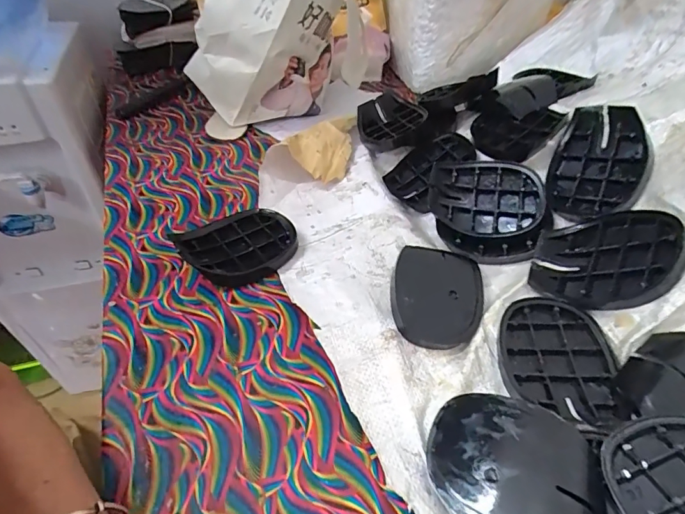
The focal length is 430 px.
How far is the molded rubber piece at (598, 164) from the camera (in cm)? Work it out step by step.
Opposite edges: (597, 105), (597, 217)
Actual span ≈ 11.3 cm
Span in the image = 217 - 105 = 112 px
Depth = focal length * actual span / span in the image = 430 * 11.3 / 112 = 43.4 cm
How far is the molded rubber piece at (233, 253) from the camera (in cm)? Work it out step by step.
Opposite edges: (185, 261), (295, 228)
Actual span ≈ 12.2 cm
Span in the image = sqrt((295 - 185)^2 + (261 - 228)^2) = 115 px
Depth = focal length * actual span / span in the image = 430 * 12.2 / 115 = 45.6 cm
